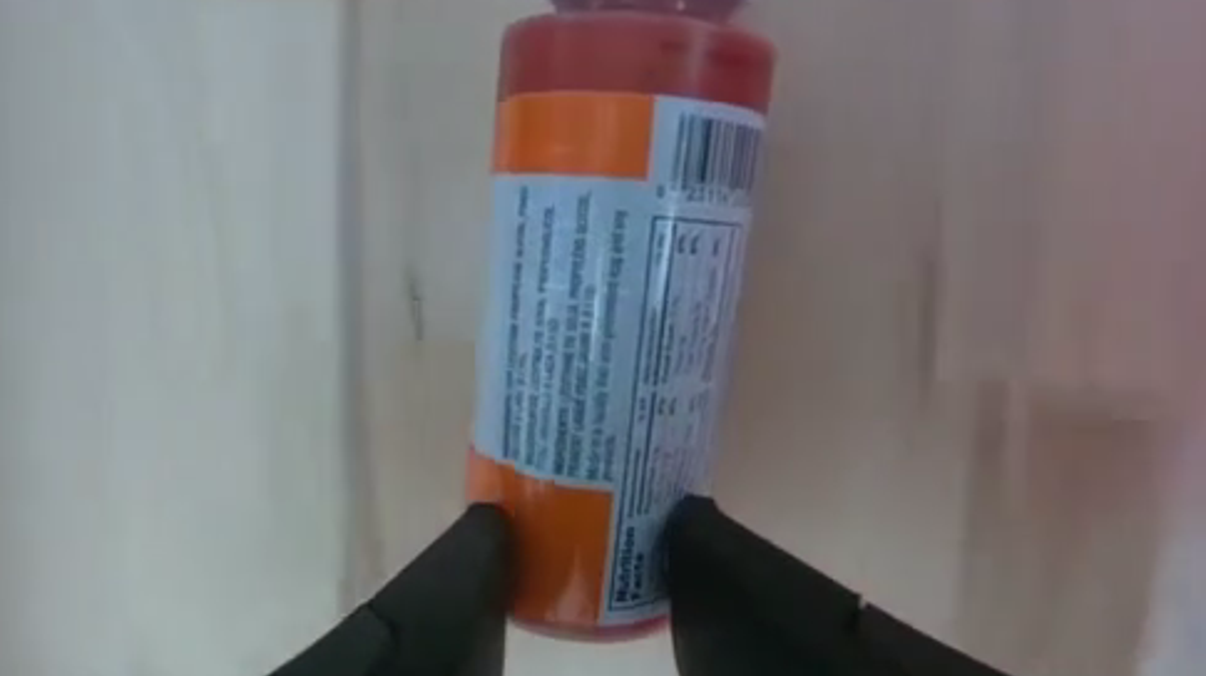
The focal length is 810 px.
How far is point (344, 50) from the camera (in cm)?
11.9
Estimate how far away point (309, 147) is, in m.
0.123
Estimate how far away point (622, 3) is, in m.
0.087
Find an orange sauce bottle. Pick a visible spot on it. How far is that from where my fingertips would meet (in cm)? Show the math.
Where the fingertips would meet: at (594, 539), depth ≈ 11.0 cm
Orange sauce bottle: at (607, 294), depth ≈ 8.8 cm
Ahead = object depth − fingertip depth = 8.8 − 11.0 = -2.2 cm
Right of the fingertips ≈ 0.0 cm
Down from the fingertips ≈ -3.0 cm
Distance = √(ahead² + right² + down²) = √((-2.2)² + 0.0² + (-3.0)²) = 3.7 cm
